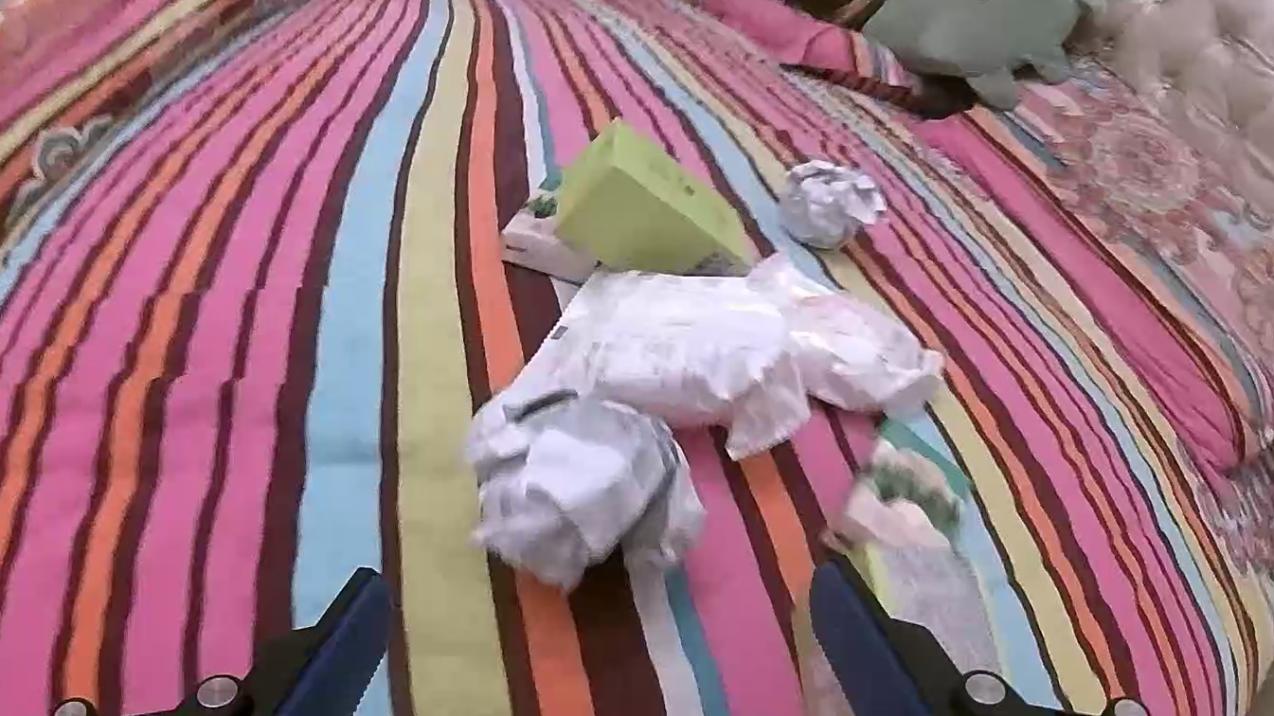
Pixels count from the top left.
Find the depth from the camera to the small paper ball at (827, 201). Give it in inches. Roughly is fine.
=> Somewhere near 13 inches.
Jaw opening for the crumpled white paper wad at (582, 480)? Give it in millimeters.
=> Looks like 60 millimeters.
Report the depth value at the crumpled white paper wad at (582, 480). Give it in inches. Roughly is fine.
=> Depth: 6 inches.
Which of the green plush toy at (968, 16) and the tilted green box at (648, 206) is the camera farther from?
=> The farther one is the green plush toy.
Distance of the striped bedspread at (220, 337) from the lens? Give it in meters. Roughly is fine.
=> 0.23 meters from the camera.
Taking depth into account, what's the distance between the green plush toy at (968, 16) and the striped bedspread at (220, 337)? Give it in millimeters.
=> roughly 1071 millimeters
